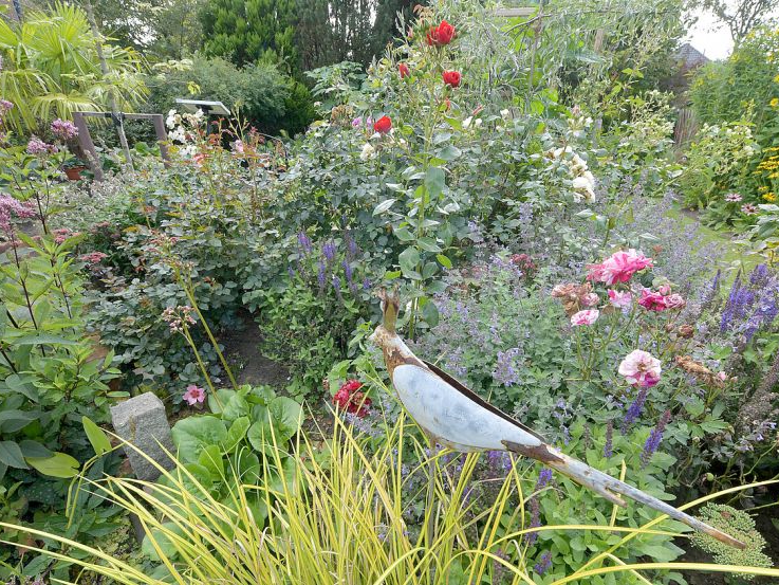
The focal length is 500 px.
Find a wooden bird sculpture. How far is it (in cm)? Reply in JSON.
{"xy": [492, 424], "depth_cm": 54.9}
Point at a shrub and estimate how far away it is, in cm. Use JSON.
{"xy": [236, 92], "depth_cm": 451.8}
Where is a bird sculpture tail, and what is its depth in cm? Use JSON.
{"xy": [629, 492], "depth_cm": 51.7}
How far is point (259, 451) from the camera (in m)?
1.175
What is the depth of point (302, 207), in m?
1.691
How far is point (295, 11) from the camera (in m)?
5.528
